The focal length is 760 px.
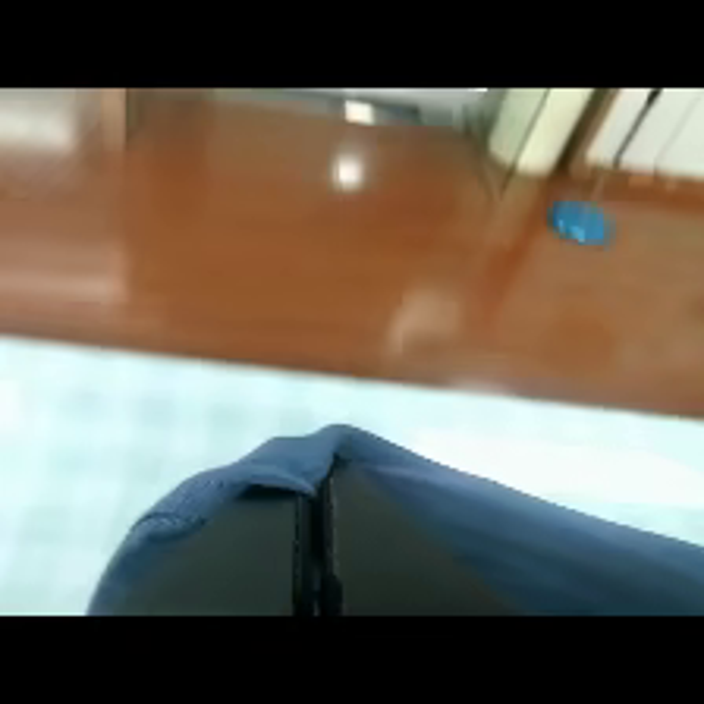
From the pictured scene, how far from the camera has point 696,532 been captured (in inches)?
32.06

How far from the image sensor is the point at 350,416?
0.821m
